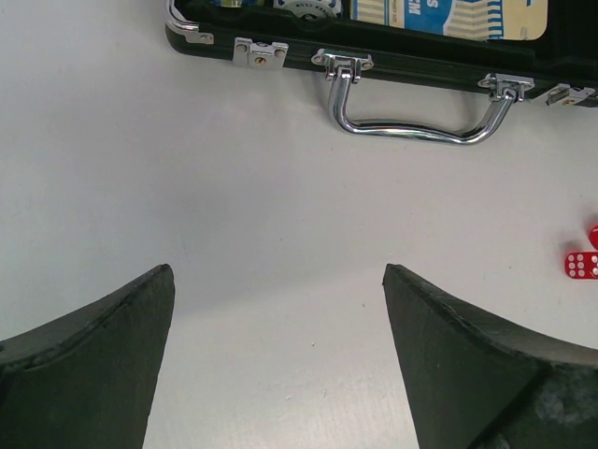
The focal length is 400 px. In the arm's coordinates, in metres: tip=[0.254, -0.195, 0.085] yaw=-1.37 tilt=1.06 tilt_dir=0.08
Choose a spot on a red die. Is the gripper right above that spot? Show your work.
Red die: at (588, 266)
Spot straight below the gripper: (251, 280)
Gap right in the image ≈ 0.217 m
Gap up in the image ≈ 0.008 m
Image right, in the arm's axes = (cos(yaw), sin(yaw)) = (cos(-1.37), sin(-1.37)) = (0.199, -0.980)
Image up, in the arm's axes = (-sin(yaw), cos(yaw)) = (0.980, 0.199)
Move = gap right * image right + gap up * image up = 0.217 * (0.199, -0.980) + 0.008 * (0.980, 0.199) = (0.051, -0.211) m
Goal = tip + move = (0.254, -0.195) + (0.051, -0.211) = (0.305, -0.406) m
Distance to move = sqrt(0.051^2 + (-0.211)^2) = 0.217 m
Lined up (within 0.02 m)? 0.217 >= 0.02, so no
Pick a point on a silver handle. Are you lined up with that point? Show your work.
Silver handle: at (343, 65)
Spot straight below the gripper: (251, 280)
Gap right in the image ≈ 0.046 m
Gap up in the image ≈ 0.116 m
Image right, in the arm's axes = (cos(yaw), sin(yaw)) = (cos(-1.37), sin(-1.37)) = (0.199, -0.980)
Image up, in the arm's axes = (-sin(yaw), cos(yaw)) = (0.980, 0.199)
Move = gap right * image right + gap up * image up = 0.046 * (0.199, -0.980) + 0.116 * (0.980, 0.199) = (0.123, -0.022) m
Goal = tip + move = (0.254, -0.195) + (0.123, -0.022) = (0.377, -0.217) m
Distance to move = sqrt(0.123^2 + (-0.022)^2) = 0.125 m
Lined up (within 0.02 m)? 0.125 >= 0.02, so no
